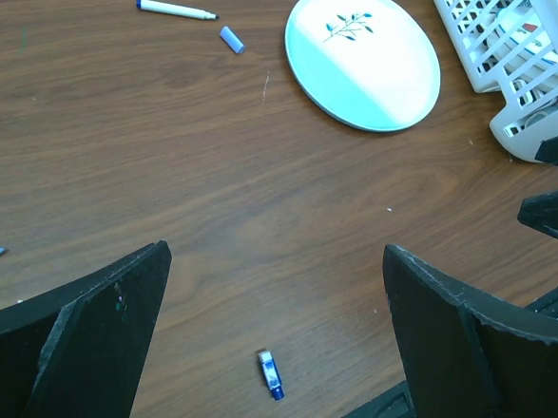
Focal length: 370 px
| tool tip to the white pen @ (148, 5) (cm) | 36.8 |
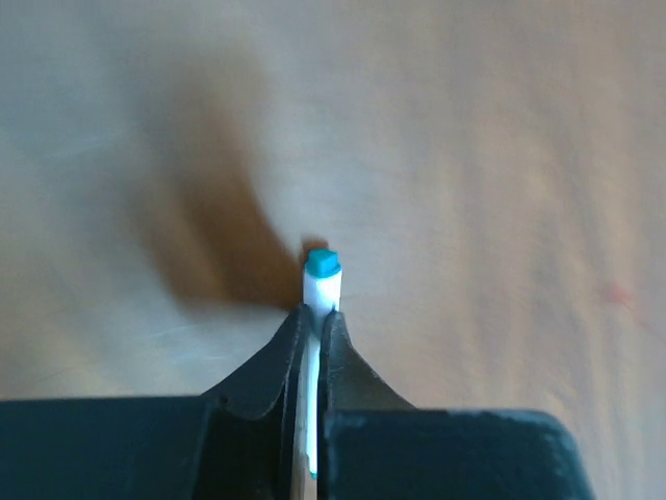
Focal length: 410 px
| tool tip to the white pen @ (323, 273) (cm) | 1.9 |
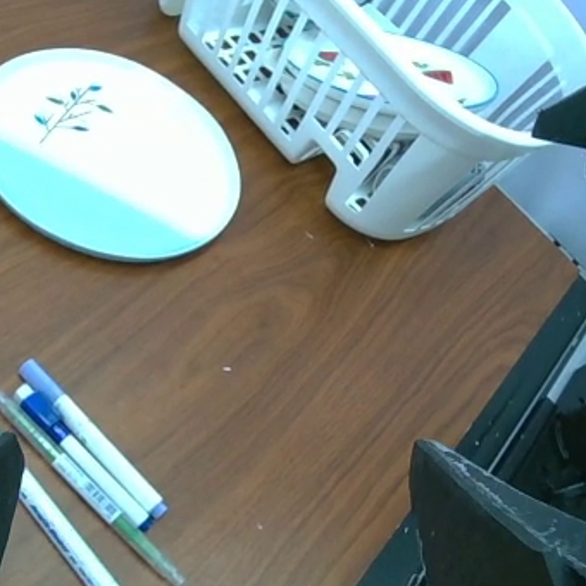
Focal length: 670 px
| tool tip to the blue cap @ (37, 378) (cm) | 28.1 |
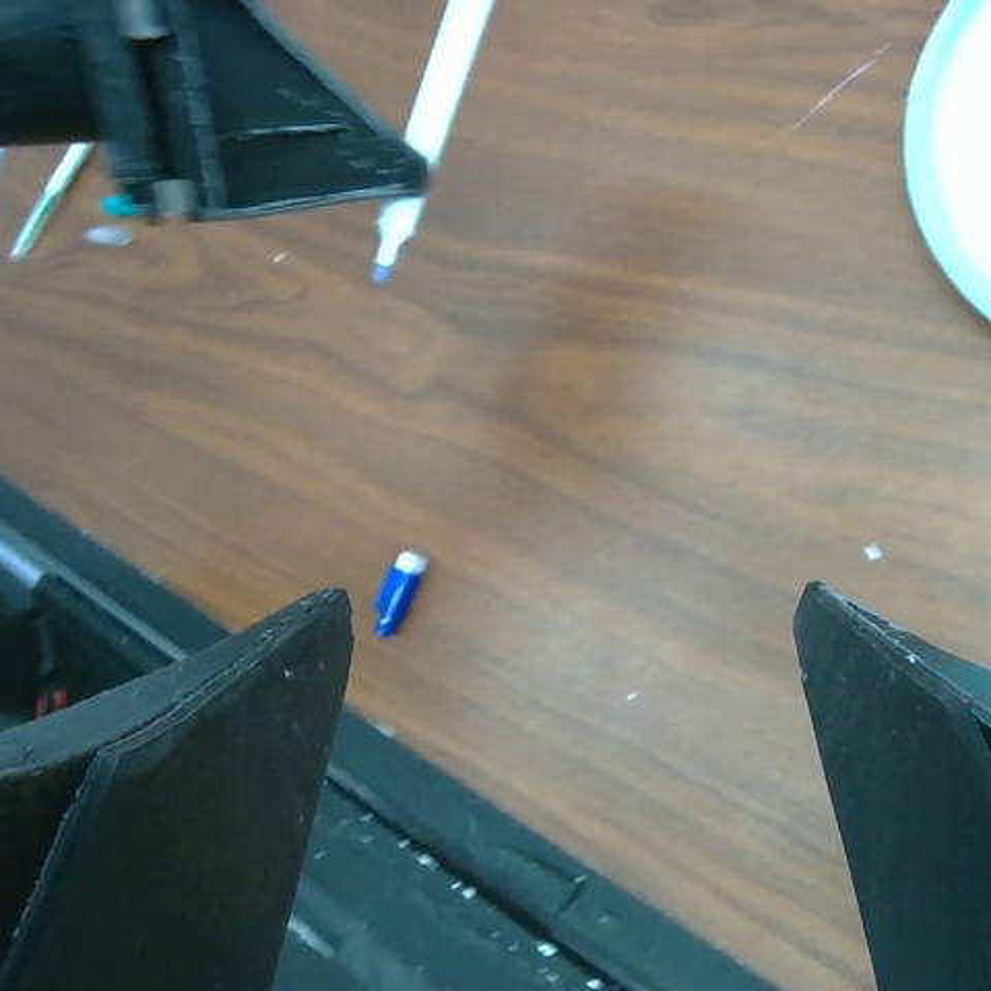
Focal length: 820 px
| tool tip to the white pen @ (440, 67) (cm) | 22.4 |
